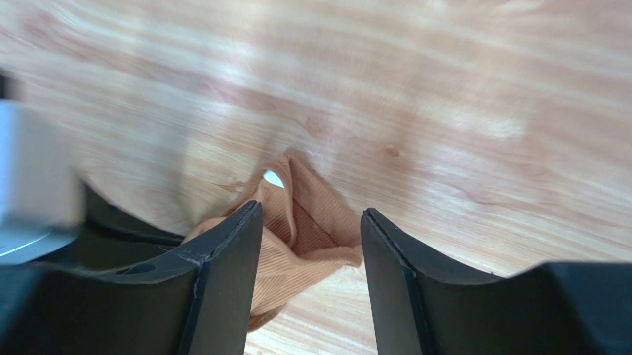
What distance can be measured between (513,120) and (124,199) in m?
0.283

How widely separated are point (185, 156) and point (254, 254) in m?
0.134

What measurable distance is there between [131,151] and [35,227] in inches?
6.79

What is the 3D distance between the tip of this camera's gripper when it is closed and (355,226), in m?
0.071

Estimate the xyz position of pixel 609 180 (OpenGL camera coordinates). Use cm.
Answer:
(16.8, -0.2, -17.8)

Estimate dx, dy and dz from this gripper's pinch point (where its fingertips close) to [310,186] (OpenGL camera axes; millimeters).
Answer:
(0, 11, -64)

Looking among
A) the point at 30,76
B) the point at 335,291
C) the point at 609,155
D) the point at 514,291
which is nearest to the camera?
the point at 514,291

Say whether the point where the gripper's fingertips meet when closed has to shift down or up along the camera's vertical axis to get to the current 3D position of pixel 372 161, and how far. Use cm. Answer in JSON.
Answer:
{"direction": "up", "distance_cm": 2.7}

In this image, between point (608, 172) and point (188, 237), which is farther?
point (188, 237)

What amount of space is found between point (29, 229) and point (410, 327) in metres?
0.103

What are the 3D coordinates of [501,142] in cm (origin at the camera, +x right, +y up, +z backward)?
(11.2, 2.0, -18.6)

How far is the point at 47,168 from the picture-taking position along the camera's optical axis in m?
0.093

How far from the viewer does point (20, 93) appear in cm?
25.7

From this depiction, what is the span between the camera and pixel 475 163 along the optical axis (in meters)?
0.192

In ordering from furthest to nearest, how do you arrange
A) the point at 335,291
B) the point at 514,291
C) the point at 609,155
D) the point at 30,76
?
the point at 30,76, the point at 335,291, the point at 609,155, the point at 514,291

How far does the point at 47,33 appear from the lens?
0.241m

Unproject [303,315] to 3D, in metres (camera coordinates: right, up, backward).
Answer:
(-0.006, -0.105, -0.239)

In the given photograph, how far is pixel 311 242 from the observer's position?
8.56 inches

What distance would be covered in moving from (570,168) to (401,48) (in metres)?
0.119

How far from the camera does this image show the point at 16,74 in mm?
255

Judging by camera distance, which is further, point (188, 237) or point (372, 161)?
point (188, 237)

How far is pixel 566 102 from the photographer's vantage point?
175mm

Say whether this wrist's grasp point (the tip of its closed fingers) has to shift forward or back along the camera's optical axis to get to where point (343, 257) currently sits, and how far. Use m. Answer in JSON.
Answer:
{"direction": "forward", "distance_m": 0.057}

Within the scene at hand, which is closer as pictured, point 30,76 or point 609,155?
point 609,155

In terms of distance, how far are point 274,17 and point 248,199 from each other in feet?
0.401

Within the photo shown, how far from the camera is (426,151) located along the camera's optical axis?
197mm

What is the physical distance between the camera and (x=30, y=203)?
3.33 inches
